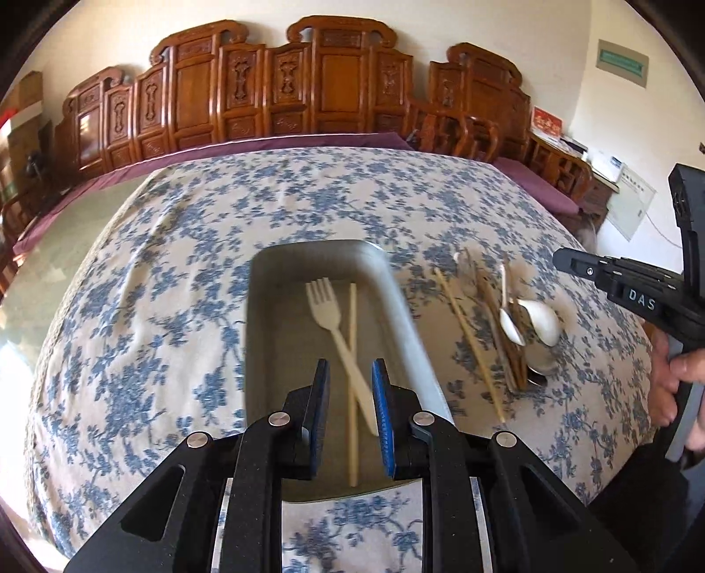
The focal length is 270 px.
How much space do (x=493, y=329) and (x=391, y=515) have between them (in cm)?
21.1

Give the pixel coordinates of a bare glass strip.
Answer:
(53, 246)

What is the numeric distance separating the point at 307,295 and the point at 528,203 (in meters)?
0.599

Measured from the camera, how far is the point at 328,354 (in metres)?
0.232

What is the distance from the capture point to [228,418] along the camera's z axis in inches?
7.22

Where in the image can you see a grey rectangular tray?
(264, 318)

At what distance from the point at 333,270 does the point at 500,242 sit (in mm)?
290

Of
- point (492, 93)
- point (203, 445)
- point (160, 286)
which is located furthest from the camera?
point (492, 93)

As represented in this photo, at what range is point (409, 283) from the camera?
0.301 m

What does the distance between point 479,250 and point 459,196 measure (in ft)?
0.599

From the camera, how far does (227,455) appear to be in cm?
7.0

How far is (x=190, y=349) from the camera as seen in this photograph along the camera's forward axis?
21.9 cm

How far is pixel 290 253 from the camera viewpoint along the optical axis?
0.249m

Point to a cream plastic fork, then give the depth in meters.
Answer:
(328, 308), 0.256 meters

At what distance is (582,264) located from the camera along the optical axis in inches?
5.97

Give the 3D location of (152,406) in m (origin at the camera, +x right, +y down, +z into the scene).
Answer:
(-0.174, 0.093, 0.175)

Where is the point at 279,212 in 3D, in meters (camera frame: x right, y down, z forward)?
(-0.108, -0.130, 0.377)

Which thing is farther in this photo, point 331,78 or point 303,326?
point 331,78

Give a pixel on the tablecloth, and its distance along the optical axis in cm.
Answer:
[176,264], 29.1 cm

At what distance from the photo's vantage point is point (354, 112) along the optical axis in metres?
1.058

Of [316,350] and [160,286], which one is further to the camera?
[160,286]
